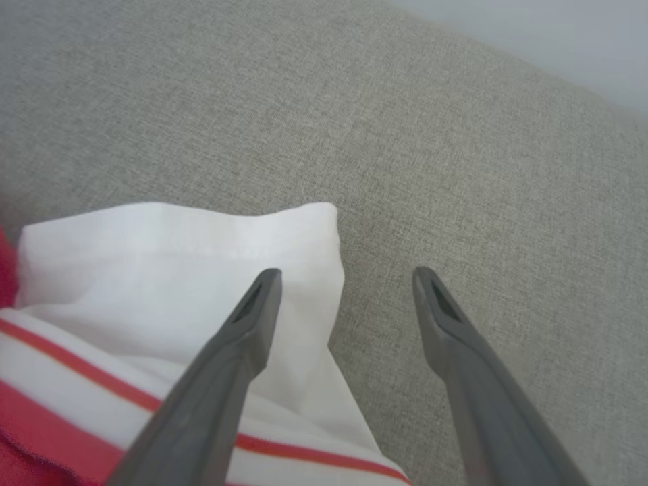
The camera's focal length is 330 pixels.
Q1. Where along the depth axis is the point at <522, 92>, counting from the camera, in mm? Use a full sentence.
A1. Measured from the camera, the point at <522, 92> is 178 mm away.

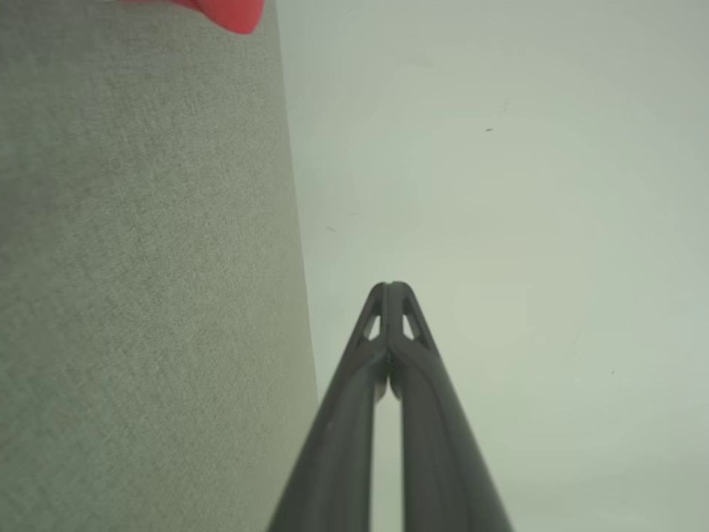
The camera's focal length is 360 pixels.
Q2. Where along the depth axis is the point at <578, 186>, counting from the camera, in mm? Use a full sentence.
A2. Measured from the camera, the point at <578, 186> is 464 mm away.

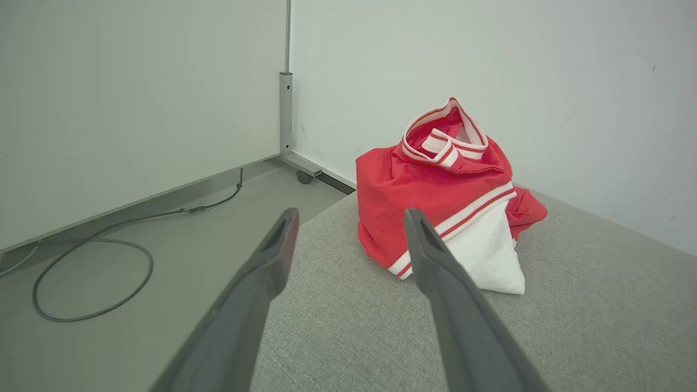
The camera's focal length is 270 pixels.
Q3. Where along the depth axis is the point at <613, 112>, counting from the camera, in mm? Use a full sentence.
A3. Measured from the camera, the point at <613, 112> is 477 mm away.

